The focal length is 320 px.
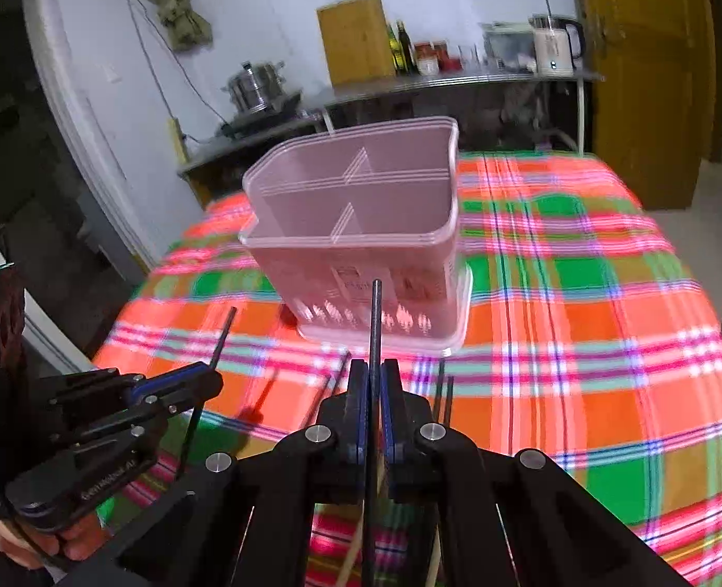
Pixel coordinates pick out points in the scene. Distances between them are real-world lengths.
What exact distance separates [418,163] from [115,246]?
2.085 m

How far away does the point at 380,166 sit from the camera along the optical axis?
231 mm

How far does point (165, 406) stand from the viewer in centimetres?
13.5

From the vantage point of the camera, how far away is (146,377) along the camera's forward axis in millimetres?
295

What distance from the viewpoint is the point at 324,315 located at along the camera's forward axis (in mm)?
249

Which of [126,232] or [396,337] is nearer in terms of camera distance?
[396,337]

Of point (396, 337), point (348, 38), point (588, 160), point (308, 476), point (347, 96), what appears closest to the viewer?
point (308, 476)

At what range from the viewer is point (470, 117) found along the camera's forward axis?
49.62 inches

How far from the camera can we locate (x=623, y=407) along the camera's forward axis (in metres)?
0.148

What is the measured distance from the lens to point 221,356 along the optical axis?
28.5 centimetres

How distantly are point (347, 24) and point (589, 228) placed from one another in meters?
1.448

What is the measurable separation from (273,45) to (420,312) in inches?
65.33

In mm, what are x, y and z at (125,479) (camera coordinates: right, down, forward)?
(-98, 77, 89)

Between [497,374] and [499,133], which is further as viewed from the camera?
[499,133]

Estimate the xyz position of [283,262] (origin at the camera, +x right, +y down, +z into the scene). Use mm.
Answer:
(-52, -21, 209)

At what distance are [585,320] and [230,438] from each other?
29.6 centimetres

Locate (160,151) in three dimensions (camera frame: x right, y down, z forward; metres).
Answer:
(-0.887, -0.614, 1.106)

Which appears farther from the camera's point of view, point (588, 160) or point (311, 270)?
point (588, 160)

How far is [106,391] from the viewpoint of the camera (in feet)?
0.456

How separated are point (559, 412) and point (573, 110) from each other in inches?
57.06

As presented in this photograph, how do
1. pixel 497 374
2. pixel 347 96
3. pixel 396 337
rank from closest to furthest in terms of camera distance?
pixel 497 374 → pixel 396 337 → pixel 347 96

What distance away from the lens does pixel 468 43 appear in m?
1.085

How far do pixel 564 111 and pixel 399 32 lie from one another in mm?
841
